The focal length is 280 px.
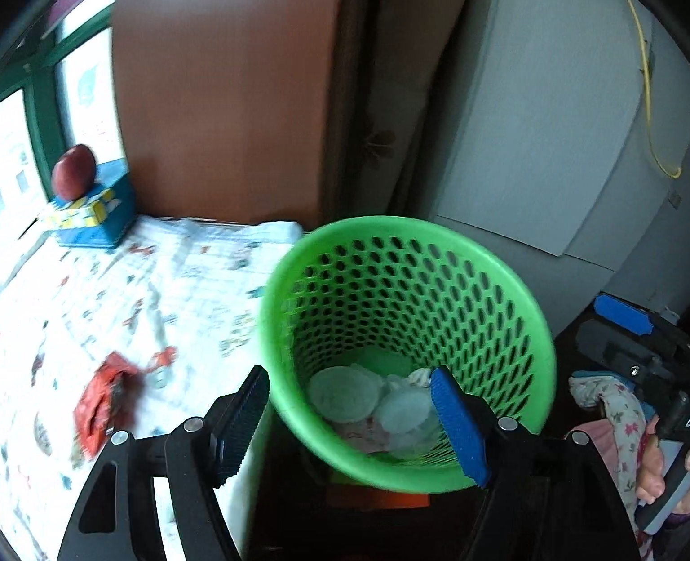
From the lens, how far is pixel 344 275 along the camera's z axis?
32.0cm

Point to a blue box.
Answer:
[95, 213]

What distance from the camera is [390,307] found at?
1.246 feet

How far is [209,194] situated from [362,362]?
1.092ft

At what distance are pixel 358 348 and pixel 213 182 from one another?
0.325 meters

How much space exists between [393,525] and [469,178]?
2.184ft

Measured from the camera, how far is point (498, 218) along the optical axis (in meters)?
0.524

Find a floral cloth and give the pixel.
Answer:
[613, 406]

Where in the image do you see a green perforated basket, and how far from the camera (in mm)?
(407, 343), 415 mm

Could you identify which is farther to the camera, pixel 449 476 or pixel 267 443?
pixel 267 443

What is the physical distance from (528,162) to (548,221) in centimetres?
16.0

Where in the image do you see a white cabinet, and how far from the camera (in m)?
(550, 141), 0.366 m

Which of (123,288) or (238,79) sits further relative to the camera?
(123,288)

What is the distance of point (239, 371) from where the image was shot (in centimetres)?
21.2

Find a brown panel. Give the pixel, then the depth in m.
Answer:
(222, 105), 0.234 m

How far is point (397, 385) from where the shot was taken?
0.353 m

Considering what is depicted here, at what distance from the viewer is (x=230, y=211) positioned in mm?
339

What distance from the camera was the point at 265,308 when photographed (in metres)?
0.198

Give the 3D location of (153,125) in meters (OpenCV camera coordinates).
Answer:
(-0.239, -0.200, 0.245)

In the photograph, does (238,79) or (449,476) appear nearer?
(449,476)

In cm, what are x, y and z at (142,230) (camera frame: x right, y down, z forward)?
(-30.4, -8.0, 33.1)

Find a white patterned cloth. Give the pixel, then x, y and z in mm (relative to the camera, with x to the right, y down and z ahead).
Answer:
(124, 308), at (-258, 27, 246)

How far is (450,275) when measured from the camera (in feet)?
1.052
